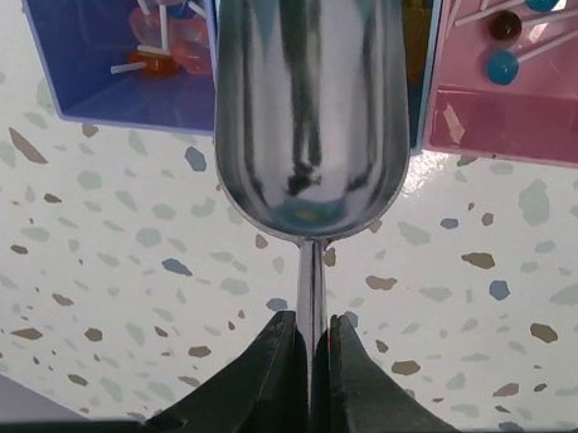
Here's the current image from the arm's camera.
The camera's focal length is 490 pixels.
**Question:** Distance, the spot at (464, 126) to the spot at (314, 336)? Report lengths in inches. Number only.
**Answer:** 4.3

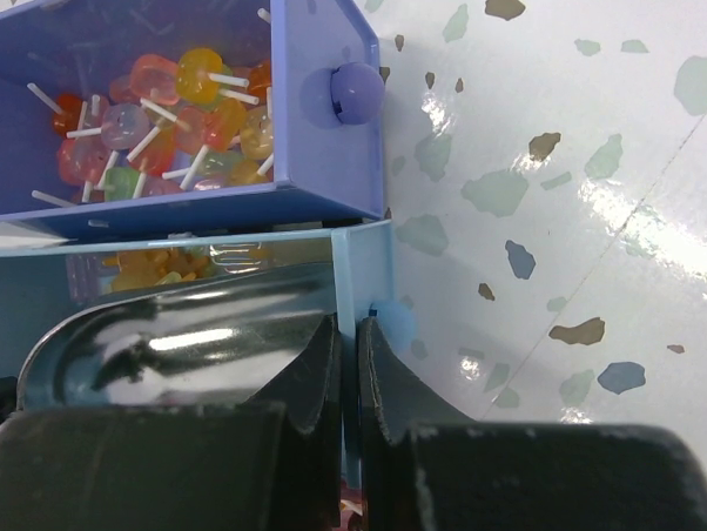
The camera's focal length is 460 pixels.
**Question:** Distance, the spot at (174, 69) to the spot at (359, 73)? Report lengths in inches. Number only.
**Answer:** 3.6

